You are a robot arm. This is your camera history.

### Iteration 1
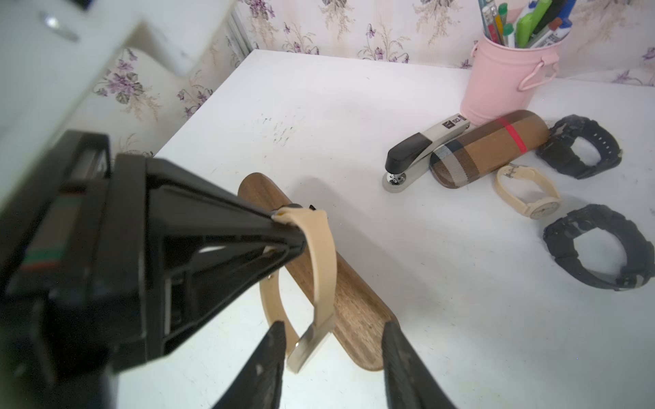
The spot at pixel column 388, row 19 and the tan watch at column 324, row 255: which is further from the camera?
the spot at pixel column 388, row 19
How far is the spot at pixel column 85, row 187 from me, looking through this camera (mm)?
74 mm

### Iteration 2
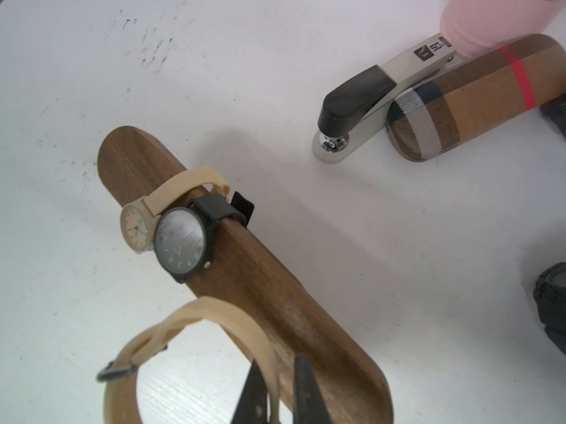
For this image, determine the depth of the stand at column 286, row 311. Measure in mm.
153 mm
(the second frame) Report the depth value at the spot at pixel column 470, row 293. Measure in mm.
223 mm
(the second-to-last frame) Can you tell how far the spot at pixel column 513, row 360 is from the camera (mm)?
227 mm
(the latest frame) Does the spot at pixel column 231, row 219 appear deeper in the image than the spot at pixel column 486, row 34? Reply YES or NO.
NO
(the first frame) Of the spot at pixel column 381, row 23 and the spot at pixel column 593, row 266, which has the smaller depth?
the spot at pixel column 593, row 266
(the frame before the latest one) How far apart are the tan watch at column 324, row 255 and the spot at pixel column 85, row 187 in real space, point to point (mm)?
88 mm
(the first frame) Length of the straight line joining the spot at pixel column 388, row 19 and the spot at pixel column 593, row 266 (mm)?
501 mm
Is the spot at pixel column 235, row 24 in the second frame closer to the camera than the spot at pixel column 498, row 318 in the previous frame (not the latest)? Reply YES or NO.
NO
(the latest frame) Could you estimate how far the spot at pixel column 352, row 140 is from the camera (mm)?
263 mm
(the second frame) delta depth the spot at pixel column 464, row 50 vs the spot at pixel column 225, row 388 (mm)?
56 mm
